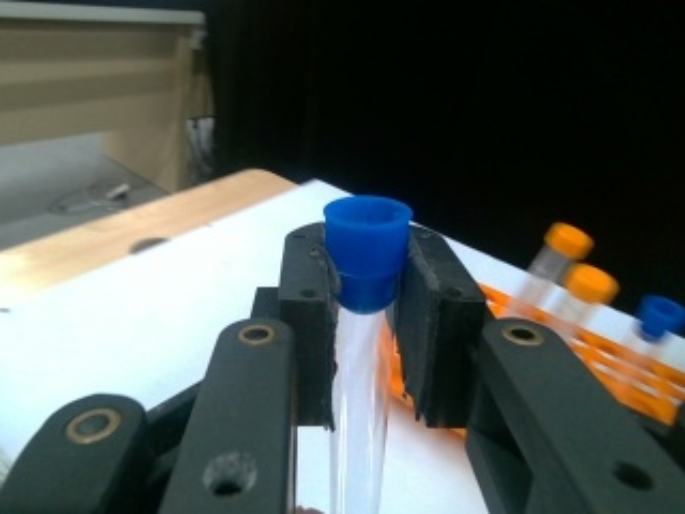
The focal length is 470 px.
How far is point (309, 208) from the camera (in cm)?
54.6
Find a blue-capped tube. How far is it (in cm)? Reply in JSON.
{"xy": [358, 388], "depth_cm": 10.5}
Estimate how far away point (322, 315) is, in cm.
7.8
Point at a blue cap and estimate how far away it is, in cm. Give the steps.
Pixel: (371, 270)
Edges: (330, 253), (405, 253)
Size in pixels = 405 - 330 = 75 px
Physical size ~ 1.6 cm
Depth = focal length * physical size / size in pixels = 470 * 1.6 / 75 = 10.0 cm
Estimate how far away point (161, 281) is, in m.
0.389
